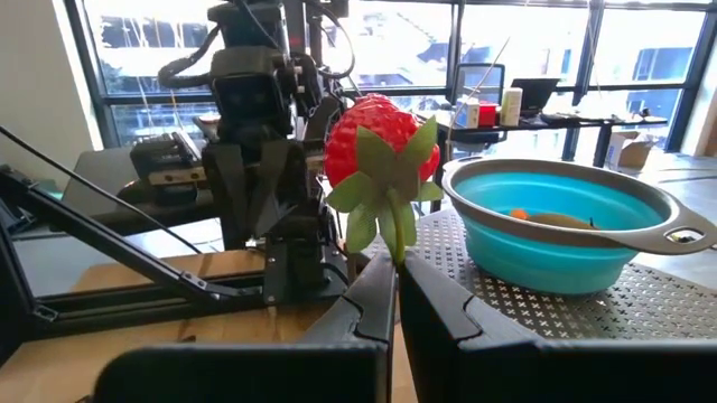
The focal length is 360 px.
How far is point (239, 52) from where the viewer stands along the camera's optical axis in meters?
0.27

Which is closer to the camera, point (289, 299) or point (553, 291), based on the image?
point (553, 291)

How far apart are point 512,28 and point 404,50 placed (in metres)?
1.06

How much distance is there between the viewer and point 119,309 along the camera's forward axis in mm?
486

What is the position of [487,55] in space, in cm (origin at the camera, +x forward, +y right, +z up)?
(346.3, 117.3, 139.6)

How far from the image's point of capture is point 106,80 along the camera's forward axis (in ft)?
9.16

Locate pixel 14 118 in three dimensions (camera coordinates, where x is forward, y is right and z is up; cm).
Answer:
(254.0, -248.9, 58.4)

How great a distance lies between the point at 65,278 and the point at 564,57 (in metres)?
4.33

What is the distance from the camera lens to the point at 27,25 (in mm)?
2389

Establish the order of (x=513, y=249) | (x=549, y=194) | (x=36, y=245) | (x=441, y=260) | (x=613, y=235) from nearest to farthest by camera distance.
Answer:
(x=613, y=235) < (x=513, y=249) < (x=441, y=260) < (x=549, y=194) < (x=36, y=245)

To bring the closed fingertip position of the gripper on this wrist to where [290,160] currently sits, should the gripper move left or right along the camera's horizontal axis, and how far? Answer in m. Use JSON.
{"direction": "left", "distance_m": 0.067}

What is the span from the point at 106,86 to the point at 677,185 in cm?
511.1

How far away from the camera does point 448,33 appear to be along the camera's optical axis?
3.37 m

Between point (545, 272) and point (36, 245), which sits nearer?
point (545, 272)

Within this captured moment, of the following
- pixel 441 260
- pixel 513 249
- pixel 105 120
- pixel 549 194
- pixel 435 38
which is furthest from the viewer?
pixel 435 38

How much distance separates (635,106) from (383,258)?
4885mm

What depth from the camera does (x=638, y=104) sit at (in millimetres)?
3877

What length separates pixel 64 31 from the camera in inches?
97.45

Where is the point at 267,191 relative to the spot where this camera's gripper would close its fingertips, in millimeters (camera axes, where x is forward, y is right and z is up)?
(142, -79, 25)

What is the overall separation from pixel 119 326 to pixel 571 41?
4208mm

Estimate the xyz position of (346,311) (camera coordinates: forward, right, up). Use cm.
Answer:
(6.7, -0.3, -2.1)

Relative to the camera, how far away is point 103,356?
427 millimetres

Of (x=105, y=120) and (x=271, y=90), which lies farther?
(x=105, y=120)

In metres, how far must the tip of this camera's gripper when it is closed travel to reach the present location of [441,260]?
0.27

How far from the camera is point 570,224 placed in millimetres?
335

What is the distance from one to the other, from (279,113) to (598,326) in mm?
301

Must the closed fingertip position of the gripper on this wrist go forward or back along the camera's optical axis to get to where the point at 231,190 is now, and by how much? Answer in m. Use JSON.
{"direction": "forward", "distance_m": 0.147}
